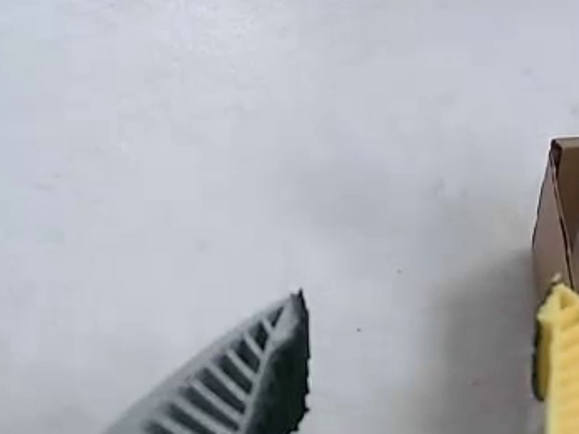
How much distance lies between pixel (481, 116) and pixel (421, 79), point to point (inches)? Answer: About 1.3 inches.
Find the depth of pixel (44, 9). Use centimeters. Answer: About 37.3 centimeters.
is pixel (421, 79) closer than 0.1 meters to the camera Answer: Nope.
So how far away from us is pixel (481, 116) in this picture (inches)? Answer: About 11.9 inches.
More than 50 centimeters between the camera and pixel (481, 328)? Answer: Nope.
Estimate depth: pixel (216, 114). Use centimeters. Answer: About 31.5 centimeters.
